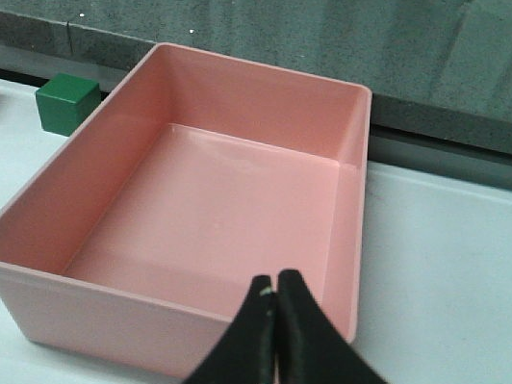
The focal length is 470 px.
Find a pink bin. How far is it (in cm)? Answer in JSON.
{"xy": [215, 173], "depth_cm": 52.0}
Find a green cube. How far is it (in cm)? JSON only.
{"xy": [67, 98], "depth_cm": 50.9}
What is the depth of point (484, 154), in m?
0.56
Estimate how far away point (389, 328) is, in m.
0.41
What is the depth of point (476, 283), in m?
0.46
